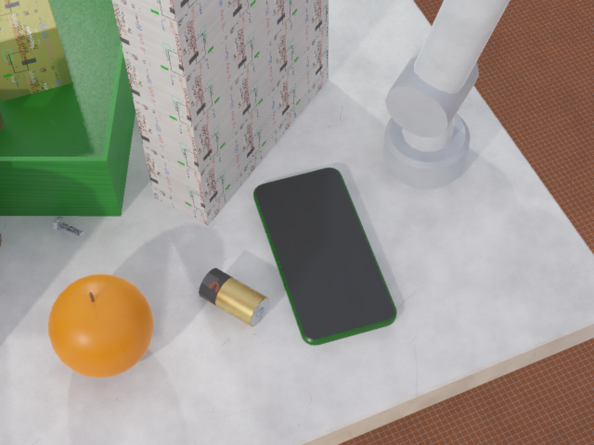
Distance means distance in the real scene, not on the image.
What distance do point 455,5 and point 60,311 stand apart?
35.8 centimetres

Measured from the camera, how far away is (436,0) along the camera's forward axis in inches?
85.45

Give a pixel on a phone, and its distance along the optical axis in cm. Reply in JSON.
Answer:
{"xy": [324, 257], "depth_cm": 92.1}

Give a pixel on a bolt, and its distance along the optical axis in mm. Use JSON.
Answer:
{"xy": [63, 225], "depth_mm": 946}

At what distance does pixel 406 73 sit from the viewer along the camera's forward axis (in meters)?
0.893

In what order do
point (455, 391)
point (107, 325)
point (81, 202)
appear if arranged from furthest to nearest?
point (81, 202) > point (455, 391) > point (107, 325)

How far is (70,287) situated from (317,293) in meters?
0.193

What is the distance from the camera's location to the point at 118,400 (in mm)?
861

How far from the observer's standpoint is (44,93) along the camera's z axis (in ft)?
3.403

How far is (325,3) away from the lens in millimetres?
959

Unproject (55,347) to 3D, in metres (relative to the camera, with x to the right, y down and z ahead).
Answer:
(-0.177, 0.091, 0.838)

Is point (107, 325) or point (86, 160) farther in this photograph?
point (86, 160)

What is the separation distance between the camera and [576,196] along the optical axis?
189.8 cm

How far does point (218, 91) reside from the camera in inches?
33.76

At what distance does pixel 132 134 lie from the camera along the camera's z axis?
3.311 feet

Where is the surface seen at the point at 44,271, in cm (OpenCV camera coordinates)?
(-20.5, 4.0, 93.0)

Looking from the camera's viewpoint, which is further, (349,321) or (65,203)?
(65,203)

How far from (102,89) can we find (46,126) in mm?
62

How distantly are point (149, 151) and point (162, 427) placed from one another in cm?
21.9
